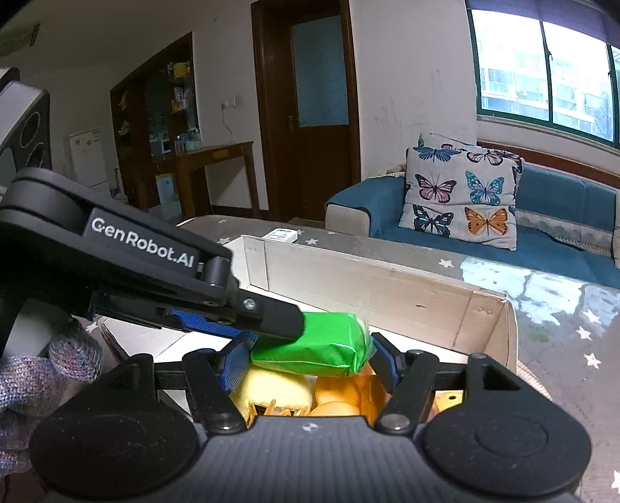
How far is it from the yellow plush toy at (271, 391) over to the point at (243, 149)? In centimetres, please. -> roughly 246.3 centimetres
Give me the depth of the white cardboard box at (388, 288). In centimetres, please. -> Estimated at 25.5 centimetres.
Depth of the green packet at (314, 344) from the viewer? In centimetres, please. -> The camera is 13.0 centimetres from the green packet at (314, 344).
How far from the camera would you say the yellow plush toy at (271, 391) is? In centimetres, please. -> About 15.5 centimetres.
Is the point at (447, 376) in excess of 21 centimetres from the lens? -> No.
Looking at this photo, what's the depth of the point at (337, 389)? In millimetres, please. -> That's 163 millimetres.
